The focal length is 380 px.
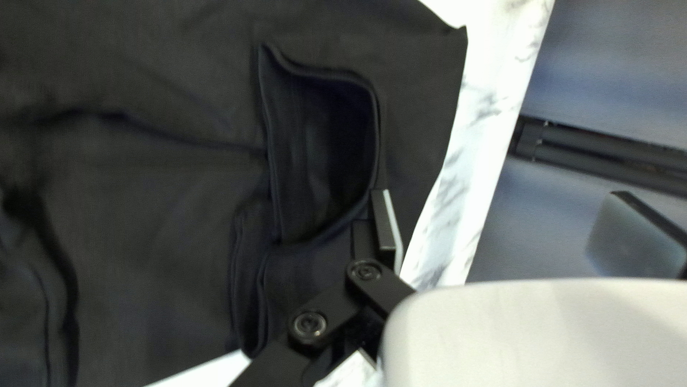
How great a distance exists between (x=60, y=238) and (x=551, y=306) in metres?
0.16

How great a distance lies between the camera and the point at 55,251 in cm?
14.3

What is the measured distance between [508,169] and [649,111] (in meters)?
0.15

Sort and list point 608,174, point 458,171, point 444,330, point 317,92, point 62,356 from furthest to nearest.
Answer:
point 608,174, point 458,171, point 317,92, point 62,356, point 444,330

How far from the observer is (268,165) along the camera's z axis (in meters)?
0.20

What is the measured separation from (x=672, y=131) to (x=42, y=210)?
523 millimetres

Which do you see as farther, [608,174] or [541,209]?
[541,209]

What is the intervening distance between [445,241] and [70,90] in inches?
15.21

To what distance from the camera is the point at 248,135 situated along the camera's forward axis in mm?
188

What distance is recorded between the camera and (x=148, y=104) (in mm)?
150

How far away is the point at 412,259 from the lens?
38.7cm

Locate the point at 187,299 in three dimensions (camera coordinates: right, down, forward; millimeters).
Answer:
(-76, 55, 199)

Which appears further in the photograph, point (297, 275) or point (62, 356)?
point (297, 275)

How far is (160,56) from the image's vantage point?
0.482 ft

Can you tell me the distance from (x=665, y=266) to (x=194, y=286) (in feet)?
0.64

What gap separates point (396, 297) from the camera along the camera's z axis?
0.310ft

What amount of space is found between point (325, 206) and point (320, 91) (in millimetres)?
68

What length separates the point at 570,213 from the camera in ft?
1.50

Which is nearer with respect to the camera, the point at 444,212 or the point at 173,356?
the point at 173,356

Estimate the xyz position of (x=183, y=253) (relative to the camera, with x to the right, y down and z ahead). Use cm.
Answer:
(-7.4, 2.8, 18.7)

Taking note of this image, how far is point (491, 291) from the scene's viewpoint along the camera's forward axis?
0.256 feet

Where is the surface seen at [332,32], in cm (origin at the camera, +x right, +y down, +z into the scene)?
(0.0, -8.7, 20.1)

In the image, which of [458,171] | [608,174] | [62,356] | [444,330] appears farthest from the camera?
[608,174]
